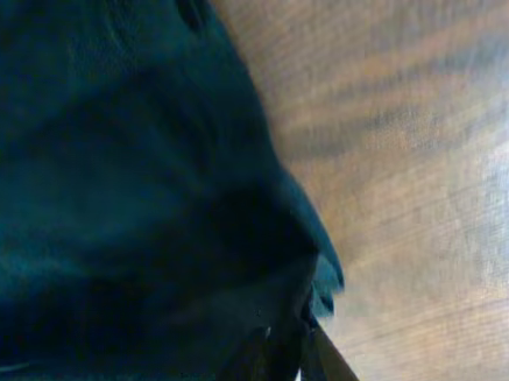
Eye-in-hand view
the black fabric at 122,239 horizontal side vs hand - Left
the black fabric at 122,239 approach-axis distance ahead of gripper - 0.069 metres
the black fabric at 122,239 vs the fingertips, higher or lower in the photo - Higher
